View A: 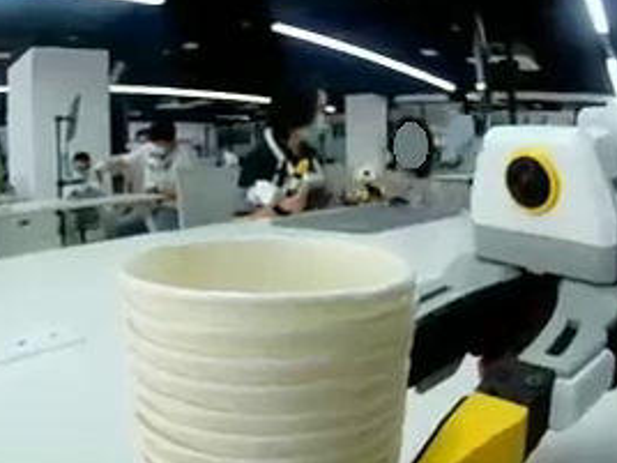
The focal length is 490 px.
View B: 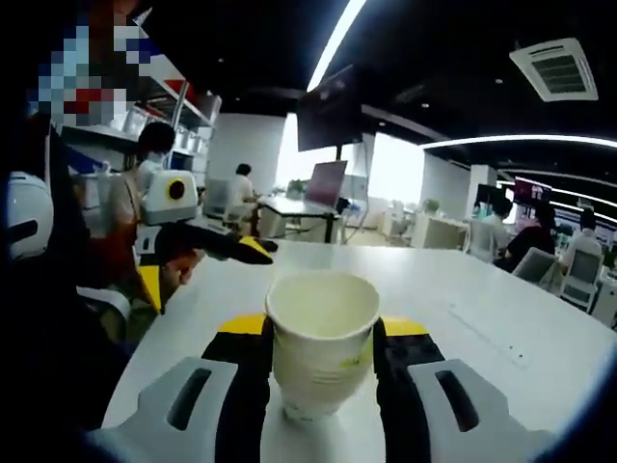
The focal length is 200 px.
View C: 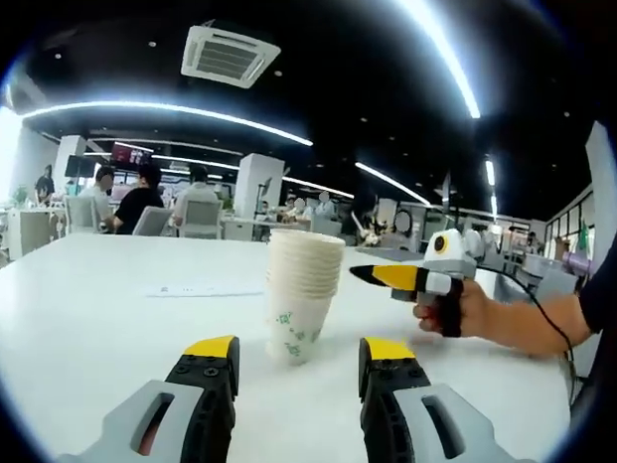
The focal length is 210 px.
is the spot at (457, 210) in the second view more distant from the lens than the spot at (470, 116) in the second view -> Yes
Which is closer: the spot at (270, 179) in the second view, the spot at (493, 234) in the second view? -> spot at (493, 234) in the second view
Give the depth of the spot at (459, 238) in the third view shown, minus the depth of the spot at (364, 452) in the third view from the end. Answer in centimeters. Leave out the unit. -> 13.6
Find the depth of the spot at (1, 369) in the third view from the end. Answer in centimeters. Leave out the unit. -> 34.7
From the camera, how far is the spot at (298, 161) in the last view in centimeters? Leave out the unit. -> 576.4
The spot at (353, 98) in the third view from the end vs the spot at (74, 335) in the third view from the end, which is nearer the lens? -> spot at (74, 335) in the third view from the end
